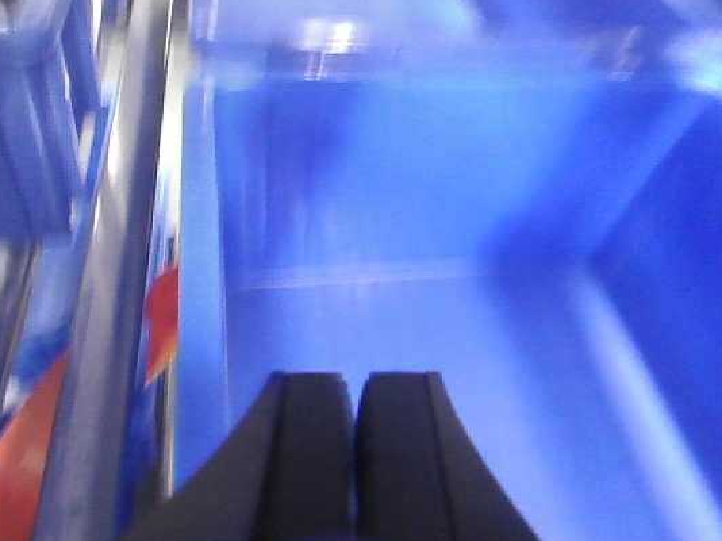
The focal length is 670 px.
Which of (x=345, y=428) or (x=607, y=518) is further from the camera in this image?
(x=607, y=518)

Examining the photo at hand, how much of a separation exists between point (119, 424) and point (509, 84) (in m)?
0.285

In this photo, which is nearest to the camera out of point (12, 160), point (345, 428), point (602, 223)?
point (345, 428)

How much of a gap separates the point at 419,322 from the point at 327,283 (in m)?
0.069

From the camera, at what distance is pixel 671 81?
42.2cm

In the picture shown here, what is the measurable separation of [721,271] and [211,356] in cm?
30.9

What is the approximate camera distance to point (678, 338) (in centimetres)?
42.0

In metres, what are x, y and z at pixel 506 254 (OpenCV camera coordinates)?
(0.107, -0.012, 0.496)

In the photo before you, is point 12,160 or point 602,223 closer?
point 12,160

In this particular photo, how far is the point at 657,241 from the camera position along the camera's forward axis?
44.1 centimetres

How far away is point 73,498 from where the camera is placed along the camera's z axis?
0.312 metres

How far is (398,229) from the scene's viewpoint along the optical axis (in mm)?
451

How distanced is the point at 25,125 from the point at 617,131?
356 millimetres

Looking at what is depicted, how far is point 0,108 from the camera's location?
345mm

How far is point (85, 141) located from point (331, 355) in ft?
0.728

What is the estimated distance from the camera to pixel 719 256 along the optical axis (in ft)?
1.305

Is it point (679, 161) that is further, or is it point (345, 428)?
point (679, 161)

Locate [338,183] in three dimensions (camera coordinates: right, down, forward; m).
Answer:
(-0.014, -0.055, 0.416)

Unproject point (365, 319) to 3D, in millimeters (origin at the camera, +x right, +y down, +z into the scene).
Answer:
(3, 33, 457)

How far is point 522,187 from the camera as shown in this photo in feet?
1.497

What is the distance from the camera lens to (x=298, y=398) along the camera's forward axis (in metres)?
0.105

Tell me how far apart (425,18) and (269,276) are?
42.6 cm

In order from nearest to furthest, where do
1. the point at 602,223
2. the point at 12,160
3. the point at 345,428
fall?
the point at 345,428
the point at 12,160
the point at 602,223
